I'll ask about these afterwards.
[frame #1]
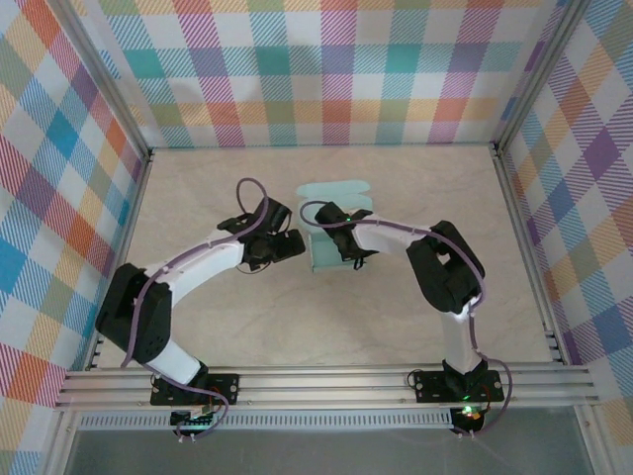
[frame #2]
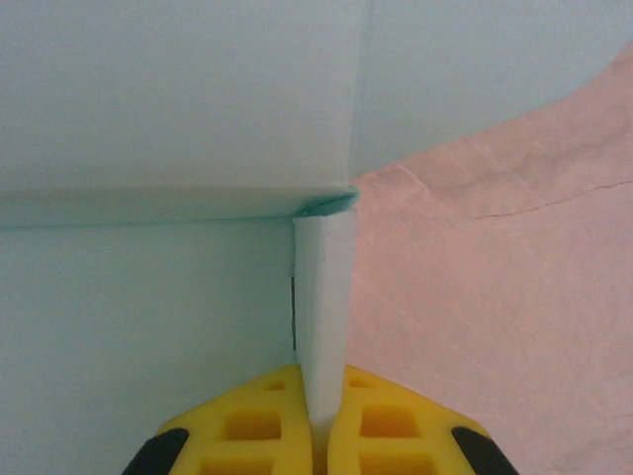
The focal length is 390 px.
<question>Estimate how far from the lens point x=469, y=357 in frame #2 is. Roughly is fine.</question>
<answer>122 mm</answer>
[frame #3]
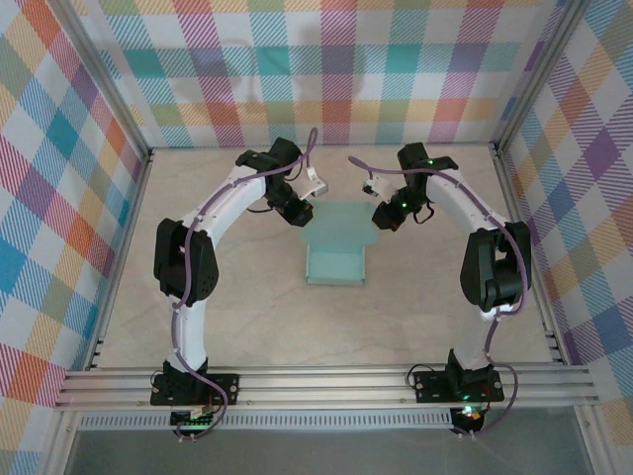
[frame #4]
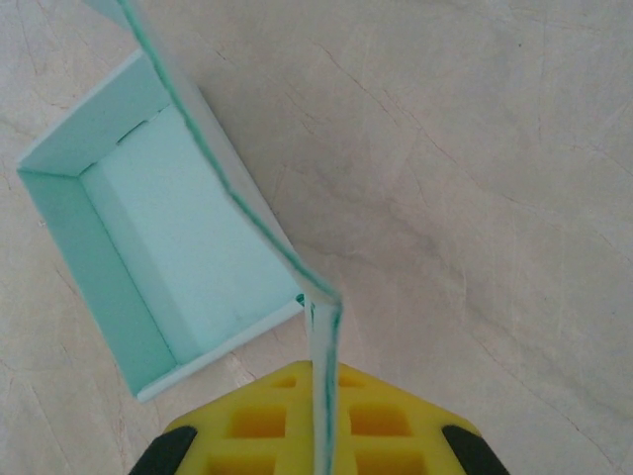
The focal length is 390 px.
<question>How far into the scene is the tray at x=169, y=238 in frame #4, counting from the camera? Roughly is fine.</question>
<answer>231 mm</answer>
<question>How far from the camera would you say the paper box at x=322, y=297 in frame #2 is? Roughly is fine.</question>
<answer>68 mm</answer>
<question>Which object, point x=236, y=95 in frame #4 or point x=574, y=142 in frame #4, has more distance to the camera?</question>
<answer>point x=236, y=95 in frame #4</answer>
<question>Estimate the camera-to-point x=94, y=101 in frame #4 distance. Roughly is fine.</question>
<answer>202 mm</answer>
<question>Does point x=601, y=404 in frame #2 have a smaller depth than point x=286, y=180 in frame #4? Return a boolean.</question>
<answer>true</answer>
